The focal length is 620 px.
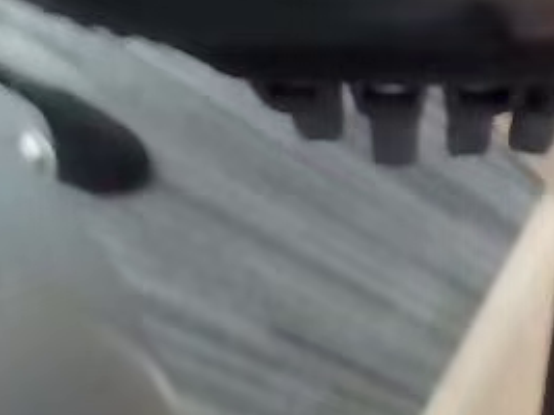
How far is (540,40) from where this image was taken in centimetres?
5.8

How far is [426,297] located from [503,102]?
64.5 centimetres

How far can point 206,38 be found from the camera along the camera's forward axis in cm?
6.7

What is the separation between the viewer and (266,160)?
648 mm

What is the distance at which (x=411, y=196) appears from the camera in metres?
0.684

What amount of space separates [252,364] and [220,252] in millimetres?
128

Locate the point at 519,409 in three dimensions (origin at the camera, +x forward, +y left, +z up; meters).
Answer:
(0.692, -0.283, -0.244)

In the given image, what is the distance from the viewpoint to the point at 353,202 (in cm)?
67.3

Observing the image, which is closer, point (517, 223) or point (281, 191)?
point (281, 191)

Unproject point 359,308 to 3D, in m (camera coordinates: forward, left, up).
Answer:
(0.697, -0.093, -0.116)

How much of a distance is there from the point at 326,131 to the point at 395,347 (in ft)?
2.090

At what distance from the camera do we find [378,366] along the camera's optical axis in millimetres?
716

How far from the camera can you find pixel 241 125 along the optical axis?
63.8cm

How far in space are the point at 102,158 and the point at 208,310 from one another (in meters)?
0.178

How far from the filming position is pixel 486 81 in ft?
0.240

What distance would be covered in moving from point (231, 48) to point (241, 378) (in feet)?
2.133

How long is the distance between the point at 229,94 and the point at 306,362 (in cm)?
29.8

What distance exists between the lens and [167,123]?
0.627 metres

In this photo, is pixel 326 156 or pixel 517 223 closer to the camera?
pixel 326 156

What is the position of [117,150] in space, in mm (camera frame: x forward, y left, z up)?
(622, 140, 51)
